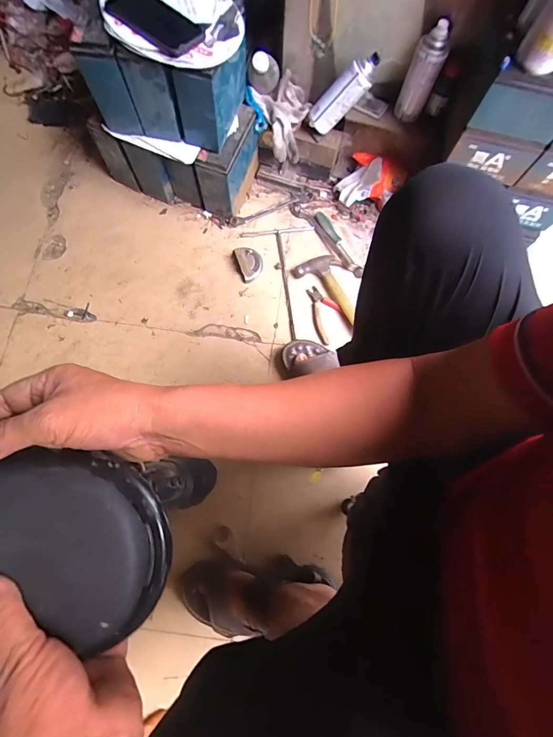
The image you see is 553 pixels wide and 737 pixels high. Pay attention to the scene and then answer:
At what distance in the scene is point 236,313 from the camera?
0.861 meters

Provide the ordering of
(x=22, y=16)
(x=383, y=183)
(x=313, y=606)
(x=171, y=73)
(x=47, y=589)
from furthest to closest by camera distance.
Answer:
(x=22, y=16)
(x=383, y=183)
(x=171, y=73)
(x=313, y=606)
(x=47, y=589)

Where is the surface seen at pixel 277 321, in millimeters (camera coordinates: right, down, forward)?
(2, -113, 859)

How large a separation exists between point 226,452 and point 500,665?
0.792 feet

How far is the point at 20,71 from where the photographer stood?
3.381ft

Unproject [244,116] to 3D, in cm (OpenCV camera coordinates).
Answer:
(-7.2, -56.0, 79.5)

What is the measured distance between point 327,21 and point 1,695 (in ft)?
3.406

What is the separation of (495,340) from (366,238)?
0.740 m

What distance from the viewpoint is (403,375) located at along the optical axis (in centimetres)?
31.9

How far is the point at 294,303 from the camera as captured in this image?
87.6 cm

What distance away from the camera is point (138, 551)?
0.859ft

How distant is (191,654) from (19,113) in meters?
1.407

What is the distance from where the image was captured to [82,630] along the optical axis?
0.247 m

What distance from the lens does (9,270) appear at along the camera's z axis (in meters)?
0.871

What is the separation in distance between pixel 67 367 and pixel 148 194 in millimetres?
798

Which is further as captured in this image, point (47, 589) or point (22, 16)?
point (22, 16)

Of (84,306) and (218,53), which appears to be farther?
(84,306)

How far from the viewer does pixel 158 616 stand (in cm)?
68.3

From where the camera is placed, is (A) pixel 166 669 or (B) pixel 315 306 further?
(B) pixel 315 306

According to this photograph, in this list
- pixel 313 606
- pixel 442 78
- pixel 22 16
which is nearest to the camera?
pixel 313 606

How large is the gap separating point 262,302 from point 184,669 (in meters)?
0.763

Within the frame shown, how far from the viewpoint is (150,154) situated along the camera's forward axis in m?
0.785

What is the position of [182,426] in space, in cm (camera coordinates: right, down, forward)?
(-7.3, 4.4, 27.7)
